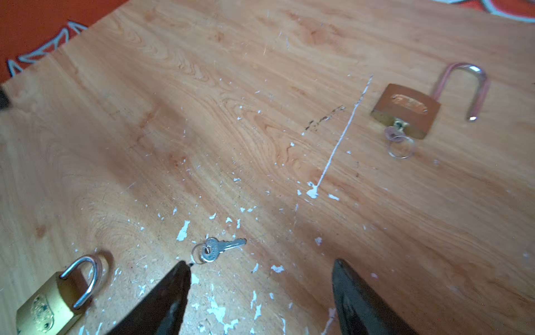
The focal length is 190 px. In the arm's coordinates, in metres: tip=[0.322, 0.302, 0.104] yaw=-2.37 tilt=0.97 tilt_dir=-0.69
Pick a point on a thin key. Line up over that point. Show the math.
Thin key: pixel (216, 247)
Where the gripper would land: (273, 269)
Offset right in the image ≈ -0.056 m
Offset up in the image ≈ 0.018 m
Image right, in the arm's axes = (cos(yaw), sin(yaw)) = (cos(-2.37), sin(-2.37)) = (-0.717, -0.697)
Image up, in the arm's axes = (-sin(yaw), cos(yaw)) = (0.697, -0.717)
Move = offset right × image right + offset up × image up = -0.056 × (-0.717, -0.697) + 0.018 × (0.697, -0.717) = (0.053, 0.026) m
Target = tip + move = (0.322, 0.302) + (0.053, 0.026) = (0.375, 0.328) m
Length of the move = √(0.053² + 0.026²) = 0.059 m
Already lined up (within 0.02 m)? 0.059 ≥ 0.02, so no
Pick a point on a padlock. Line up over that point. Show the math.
Padlock: pixel (49, 313)
Where the gripper would land: (273, 269)
Offset right in the image ≈ -0.201 m
Offset up in the image ≈ -0.032 m
Image right, in the arm's axes = (cos(yaw), sin(yaw)) = (cos(-2.37), sin(-2.37)) = (-0.717, -0.697)
Image up, in the arm's axes = (-sin(yaw), cos(yaw)) = (0.697, -0.717)
Move = offset right × image right + offset up × image up = -0.201 × (-0.717, -0.697) + (-0.032) × (0.697, -0.717) = (0.122, 0.163) m
Target = tip + move = (0.322, 0.302) + (0.122, 0.163) = (0.444, 0.465) m
Length of the move = √(0.122² + 0.163²) = 0.204 m
Already lined up (within 0.02 m)? 0.204 ≥ 0.02, so no
